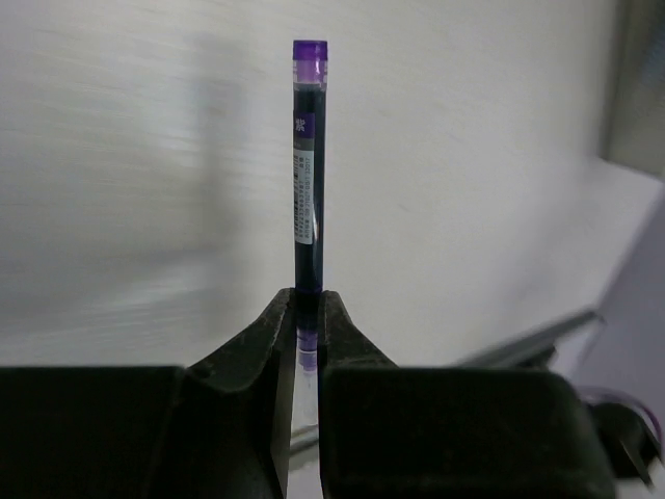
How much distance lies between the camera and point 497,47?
0.732ft

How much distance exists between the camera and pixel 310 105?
100 mm

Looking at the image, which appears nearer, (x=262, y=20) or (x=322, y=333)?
(x=322, y=333)

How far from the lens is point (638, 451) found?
0.424 meters

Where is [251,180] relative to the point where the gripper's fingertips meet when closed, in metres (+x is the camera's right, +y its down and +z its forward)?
(-0.024, -0.046, 0.014)

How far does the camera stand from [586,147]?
1.215 feet

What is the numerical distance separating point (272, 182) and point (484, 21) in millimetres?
142

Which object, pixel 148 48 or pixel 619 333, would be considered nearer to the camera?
pixel 148 48

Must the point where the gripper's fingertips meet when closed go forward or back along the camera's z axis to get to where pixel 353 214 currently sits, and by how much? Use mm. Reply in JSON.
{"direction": "forward", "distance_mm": 61}

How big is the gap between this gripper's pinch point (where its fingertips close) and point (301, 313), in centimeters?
1.9

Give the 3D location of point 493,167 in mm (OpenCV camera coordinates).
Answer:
(116, -59, 280)

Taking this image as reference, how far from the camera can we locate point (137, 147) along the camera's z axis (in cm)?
13.0

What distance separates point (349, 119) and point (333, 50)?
0.030 metres

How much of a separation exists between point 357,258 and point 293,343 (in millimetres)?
123

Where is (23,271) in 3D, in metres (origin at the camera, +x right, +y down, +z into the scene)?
(-0.094, 0.006, 0.125)

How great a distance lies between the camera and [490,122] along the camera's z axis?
0.253 metres

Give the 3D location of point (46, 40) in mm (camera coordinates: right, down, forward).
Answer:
(-72, -55, 105)

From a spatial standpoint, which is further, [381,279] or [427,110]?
[381,279]

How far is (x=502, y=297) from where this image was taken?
16.06 inches

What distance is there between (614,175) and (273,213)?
0.457 m

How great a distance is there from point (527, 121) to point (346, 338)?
0.254m

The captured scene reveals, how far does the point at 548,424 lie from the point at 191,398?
0.032m

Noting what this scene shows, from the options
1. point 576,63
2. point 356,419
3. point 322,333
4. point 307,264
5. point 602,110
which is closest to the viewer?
point 356,419

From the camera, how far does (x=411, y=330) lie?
312 millimetres

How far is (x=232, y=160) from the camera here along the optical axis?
0.154m

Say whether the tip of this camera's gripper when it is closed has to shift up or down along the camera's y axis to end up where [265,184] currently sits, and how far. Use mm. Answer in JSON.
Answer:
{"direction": "up", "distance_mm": 45}

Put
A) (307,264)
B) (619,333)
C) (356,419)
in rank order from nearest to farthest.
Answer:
(356,419) → (307,264) → (619,333)
